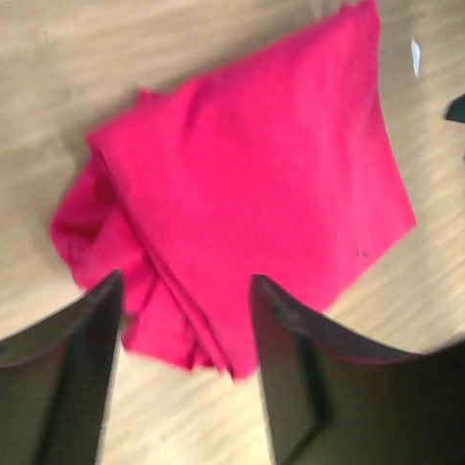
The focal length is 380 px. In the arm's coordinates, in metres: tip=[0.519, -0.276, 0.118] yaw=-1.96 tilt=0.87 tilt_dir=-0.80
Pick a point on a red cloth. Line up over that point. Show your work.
Red cloth: at (254, 170)
Going straight down, the gripper lands at: (137, 256)
Error right in the picture: about 0.066 m
Error up in the picture: about 0.048 m
Picture right, in the arm's axes = (cos(yaw), sin(yaw)) = (cos(-1.96), sin(-1.96)) = (-0.379, -0.925)
Picture up, in the arm's axes = (-sin(yaw), cos(yaw)) = (0.925, -0.379)
Move = error right * picture right + error up * picture up = 0.066 * (-0.379, -0.925) + 0.048 * (0.925, -0.379) = (0.019, -0.079) m
New position = tip + move = (0.519, -0.276) + (0.019, -0.079) = (0.538, -0.355) m
Distance to move = sqrt(0.019^2 + (-0.079)^2) = 0.081 m
Already lined up (within 0.02 m)? 0.081 >= 0.02, so no
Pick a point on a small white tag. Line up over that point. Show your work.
Small white tag: at (416, 50)
Going straight down, the gripper lands at: (137, 256)
Error right in the picture: about 0.252 m
Error up in the picture: about 0.157 m
Picture right, in the arm's axes = (cos(yaw), sin(yaw)) = (cos(-1.96), sin(-1.96)) = (-0.379, -0.925)
Picture up, in the arm's axes = (-sin(yaw), cos(yaw)) = (0.925, -0.379)
Move = error right * picture right + error up * picture up = 0.252 * (-0.379, -0.925) + 0.157 * (0.925, -0.379) = (0.050, -0.293) m
New position = tip + move = (0.519, -0.276) + (0.050, -0.293) = (0.569, -0.569) m
Distance to move = sqrt(0.050^2 + (-0.293)^2) = 0.297 m
Already lined up (within 0.02 m)? 0.297 >= 0.02, so no
